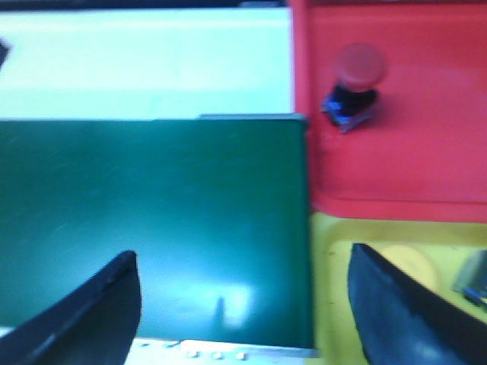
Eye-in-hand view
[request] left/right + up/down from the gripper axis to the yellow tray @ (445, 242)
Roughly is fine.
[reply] right by 0.16 metres, then down by 0.08 metres
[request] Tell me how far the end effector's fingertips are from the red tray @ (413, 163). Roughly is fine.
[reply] 0.26 metres
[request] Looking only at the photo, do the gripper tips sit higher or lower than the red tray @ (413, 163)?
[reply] lower
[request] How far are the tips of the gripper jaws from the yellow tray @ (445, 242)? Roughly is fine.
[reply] 0.24 metres
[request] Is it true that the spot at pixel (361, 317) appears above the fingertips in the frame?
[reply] no
